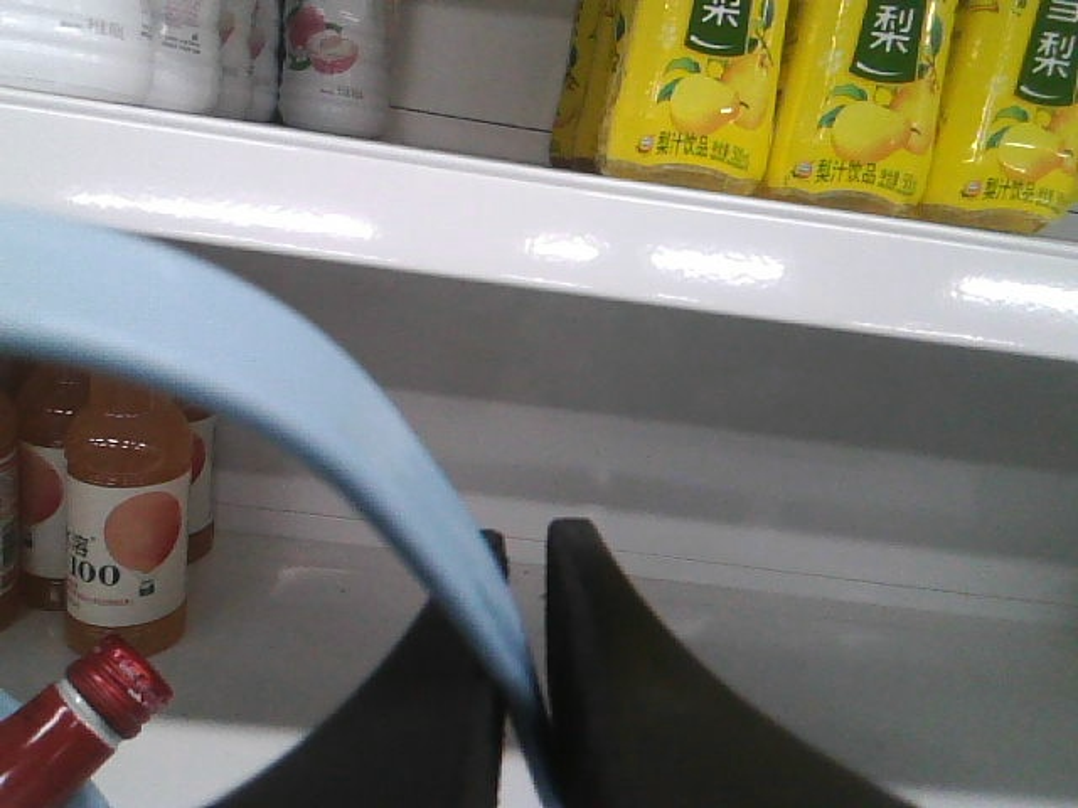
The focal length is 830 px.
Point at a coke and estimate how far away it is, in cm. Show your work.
Position in the image: (74, 724)
Endpoints: (42, 692), (101, 766)
Span in pixels = √((101 - 42)² + (766 - 692)²) = 95 px
Actual span ≈ 3.0 cm
Depth = focal length × actual span / span in pixels = 830 × 3.0 / 95 = 26.2 cm
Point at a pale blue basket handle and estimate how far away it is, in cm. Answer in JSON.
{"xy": [285, 423], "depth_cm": 7.4}
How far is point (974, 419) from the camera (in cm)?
61.7
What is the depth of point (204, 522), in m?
0.573
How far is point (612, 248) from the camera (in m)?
0.236
